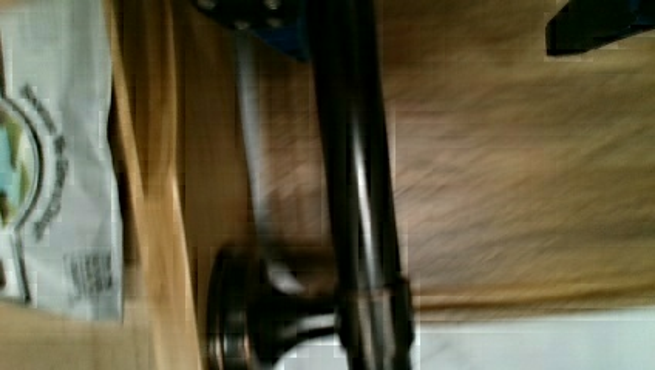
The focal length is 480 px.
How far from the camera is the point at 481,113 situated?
216 millimetres

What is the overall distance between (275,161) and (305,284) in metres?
0.060

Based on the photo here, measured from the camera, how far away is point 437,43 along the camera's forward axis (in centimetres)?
21.4

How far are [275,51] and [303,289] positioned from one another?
0.111 m

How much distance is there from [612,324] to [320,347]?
14.5 centimetres

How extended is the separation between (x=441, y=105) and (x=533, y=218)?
0.220 ft

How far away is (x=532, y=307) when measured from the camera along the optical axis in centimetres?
22.2

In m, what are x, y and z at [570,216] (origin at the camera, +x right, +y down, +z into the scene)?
(0.108, 0.017, 0.218)

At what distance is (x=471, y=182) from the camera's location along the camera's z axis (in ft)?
0.716

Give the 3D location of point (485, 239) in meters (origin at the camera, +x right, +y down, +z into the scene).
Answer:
(0.070, 0.028, 0.220)

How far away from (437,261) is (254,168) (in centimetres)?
9.6

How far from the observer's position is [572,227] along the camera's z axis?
21.9 cm

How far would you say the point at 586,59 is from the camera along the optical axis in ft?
0.696

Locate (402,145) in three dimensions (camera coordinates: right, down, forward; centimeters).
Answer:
(3.1, -1.6, 21.8)

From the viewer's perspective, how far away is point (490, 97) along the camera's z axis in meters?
0.215

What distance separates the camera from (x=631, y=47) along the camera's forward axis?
21.1 centimetres

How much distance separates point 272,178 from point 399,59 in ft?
0.260

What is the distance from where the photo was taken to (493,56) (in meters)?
0.214
